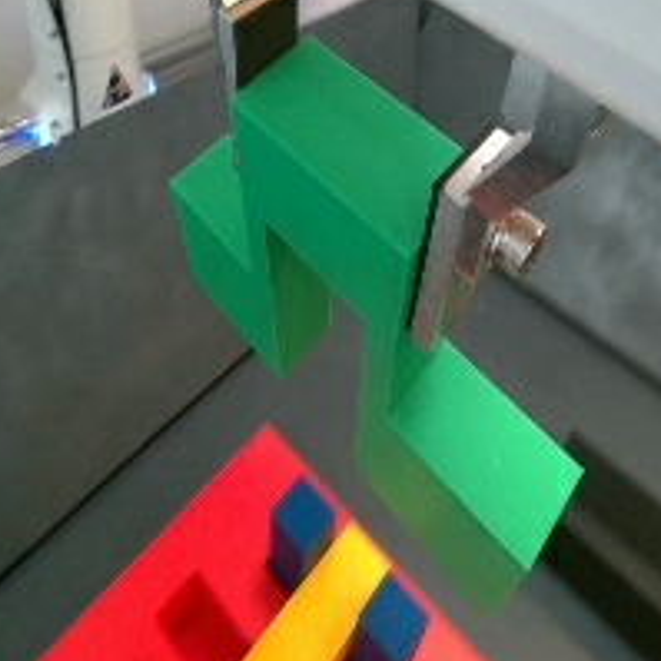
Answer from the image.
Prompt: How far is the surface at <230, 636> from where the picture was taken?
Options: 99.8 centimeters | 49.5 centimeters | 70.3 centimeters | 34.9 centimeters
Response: 34.9 centimeters

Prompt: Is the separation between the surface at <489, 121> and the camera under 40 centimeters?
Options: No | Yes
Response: No

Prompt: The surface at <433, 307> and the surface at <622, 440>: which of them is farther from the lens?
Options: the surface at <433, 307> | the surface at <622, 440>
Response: the surface at <622, 440>

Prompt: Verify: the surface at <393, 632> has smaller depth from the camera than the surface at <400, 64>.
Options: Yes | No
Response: Yes

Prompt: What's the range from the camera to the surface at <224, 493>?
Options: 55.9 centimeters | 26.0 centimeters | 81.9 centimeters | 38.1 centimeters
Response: 38.1 centimeters

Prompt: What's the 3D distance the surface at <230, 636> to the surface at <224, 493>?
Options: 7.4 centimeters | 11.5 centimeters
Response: 7.4 centimeters

